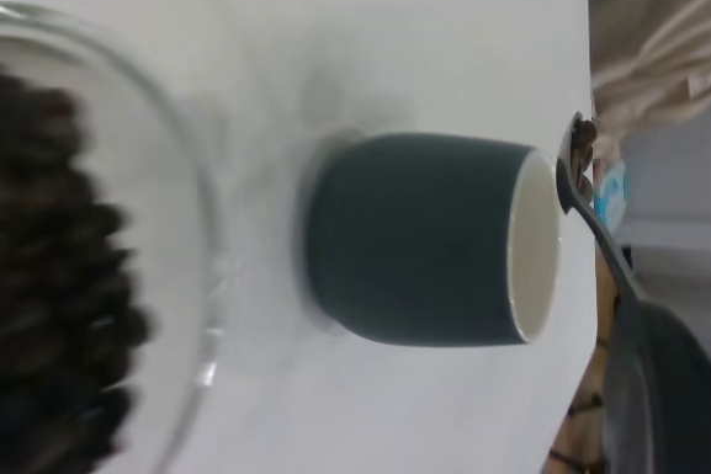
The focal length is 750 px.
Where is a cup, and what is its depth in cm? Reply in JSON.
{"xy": [431, 239], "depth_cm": 28.5}
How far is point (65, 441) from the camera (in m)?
0.123
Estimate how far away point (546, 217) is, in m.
0.329
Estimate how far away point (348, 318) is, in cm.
31.3
